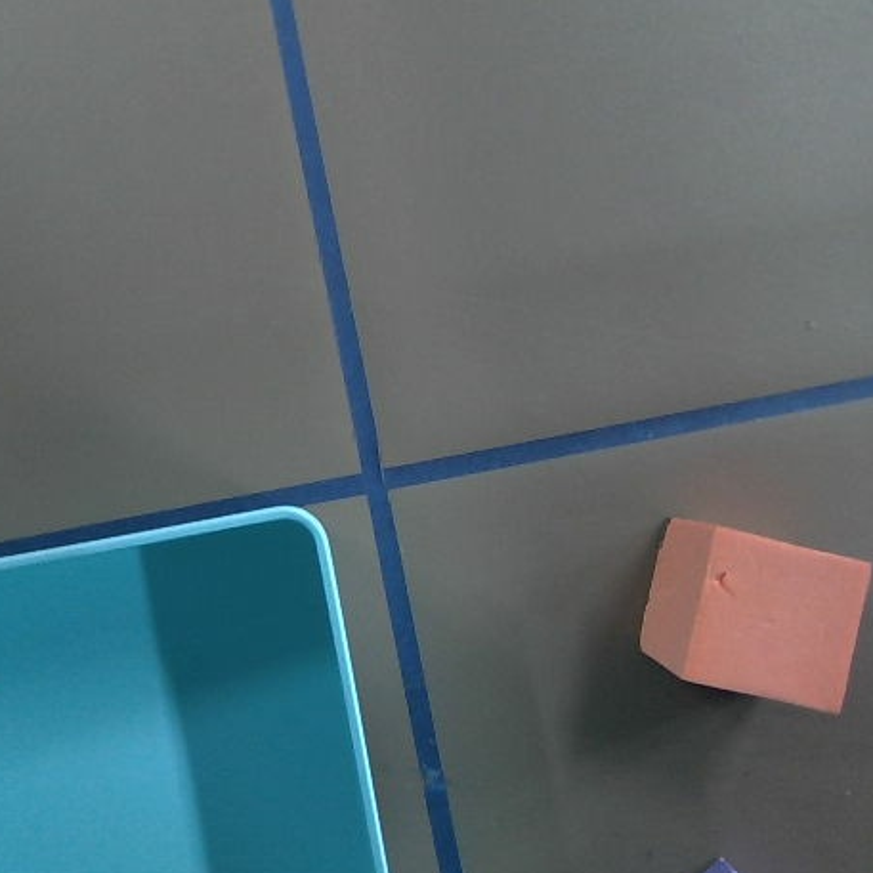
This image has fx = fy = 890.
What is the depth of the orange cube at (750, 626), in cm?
34.2
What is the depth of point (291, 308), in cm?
40.0
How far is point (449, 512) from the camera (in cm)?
39.9
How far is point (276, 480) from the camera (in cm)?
39.8
